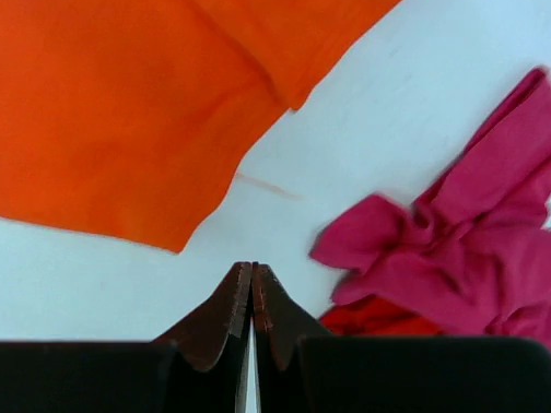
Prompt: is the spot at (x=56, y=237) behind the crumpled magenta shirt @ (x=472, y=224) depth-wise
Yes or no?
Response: No

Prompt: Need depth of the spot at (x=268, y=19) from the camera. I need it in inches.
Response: 9.6 in

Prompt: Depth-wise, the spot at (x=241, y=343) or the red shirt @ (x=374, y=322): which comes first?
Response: The spot at (x=241, y=343)

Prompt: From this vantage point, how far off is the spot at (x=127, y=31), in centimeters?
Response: 21.9 cm

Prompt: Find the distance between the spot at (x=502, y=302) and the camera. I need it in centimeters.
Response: 31.5 cm

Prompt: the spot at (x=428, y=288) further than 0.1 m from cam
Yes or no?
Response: Yes

